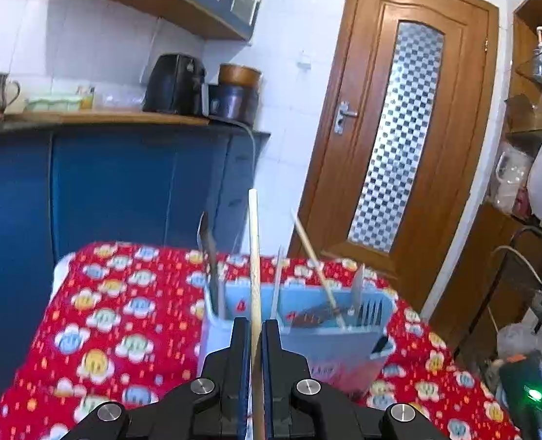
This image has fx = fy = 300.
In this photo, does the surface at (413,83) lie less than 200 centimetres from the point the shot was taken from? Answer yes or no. Yes.
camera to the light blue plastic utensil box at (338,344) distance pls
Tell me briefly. The depth is 22.7 centimetres.
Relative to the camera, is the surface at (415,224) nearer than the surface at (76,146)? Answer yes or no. No.
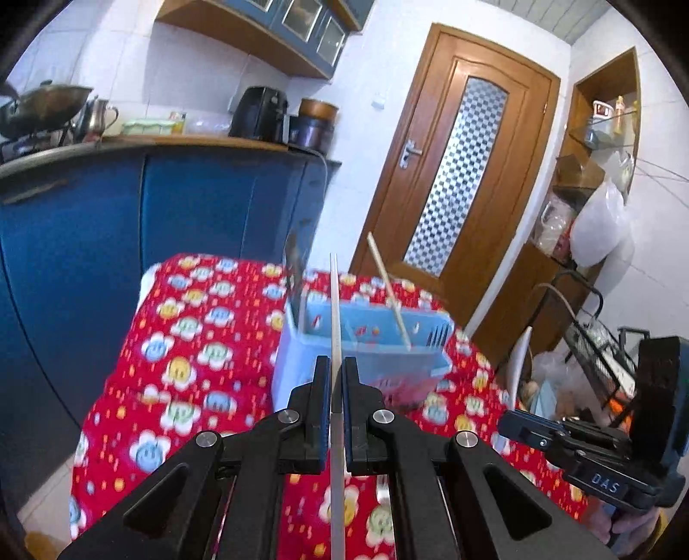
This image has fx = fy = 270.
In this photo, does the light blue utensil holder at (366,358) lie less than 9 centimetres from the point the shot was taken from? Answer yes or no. No.
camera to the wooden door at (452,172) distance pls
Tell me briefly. The depth is 130.4 centimetres.
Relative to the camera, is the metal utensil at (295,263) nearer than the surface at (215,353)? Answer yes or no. Yes.
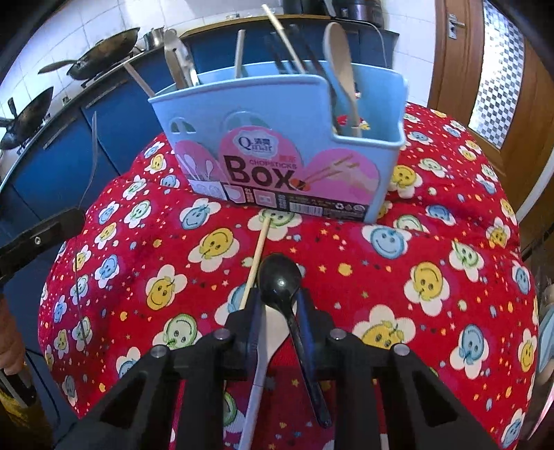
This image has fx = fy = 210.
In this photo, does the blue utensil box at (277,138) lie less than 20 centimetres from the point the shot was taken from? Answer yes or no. Yes.
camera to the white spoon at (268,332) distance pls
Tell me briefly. The depth is 11.6 centimetres.
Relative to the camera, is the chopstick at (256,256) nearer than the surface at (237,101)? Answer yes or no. No.
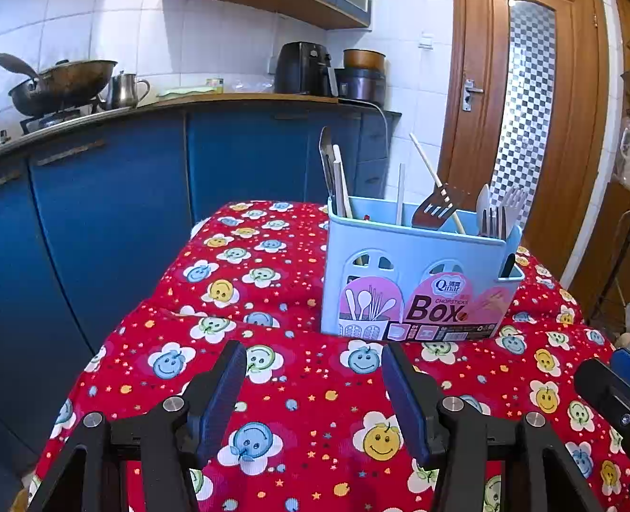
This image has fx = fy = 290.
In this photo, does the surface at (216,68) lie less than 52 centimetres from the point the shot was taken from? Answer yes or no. No.
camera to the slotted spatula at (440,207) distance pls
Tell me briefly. The depth is 19.0 centimetres.
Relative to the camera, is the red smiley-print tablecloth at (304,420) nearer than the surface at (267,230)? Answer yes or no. Yes.
